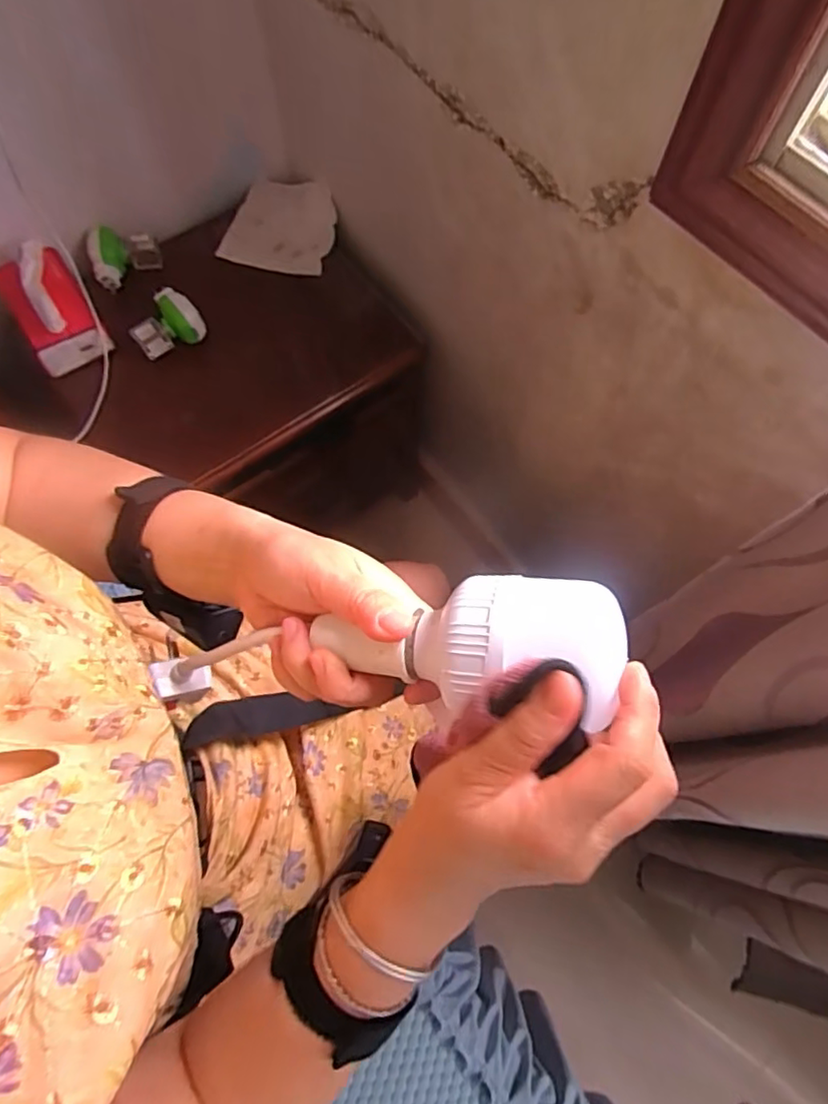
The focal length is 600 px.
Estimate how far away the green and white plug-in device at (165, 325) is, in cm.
79.1
